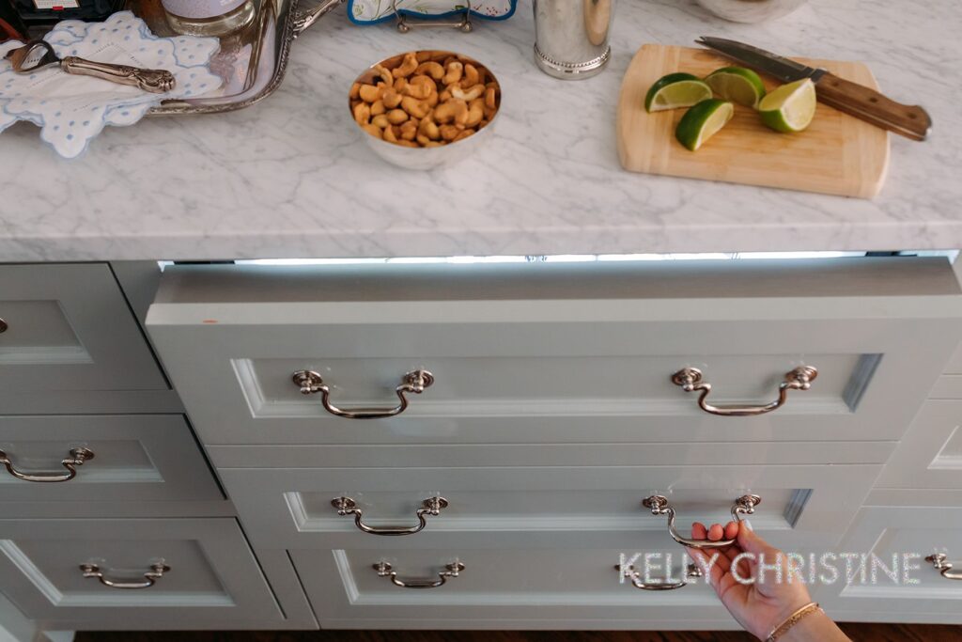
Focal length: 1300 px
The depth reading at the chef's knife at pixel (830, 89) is 113.3cm.
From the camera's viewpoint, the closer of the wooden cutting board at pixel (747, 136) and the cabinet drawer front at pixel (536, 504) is the wooden cutting board.
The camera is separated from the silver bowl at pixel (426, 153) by 109.3cm.
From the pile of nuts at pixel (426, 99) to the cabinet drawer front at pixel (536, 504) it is 45.5cm.
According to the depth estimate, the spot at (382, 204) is 110.1cm from the camera.
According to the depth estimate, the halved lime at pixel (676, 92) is 112.8cm from the camera.
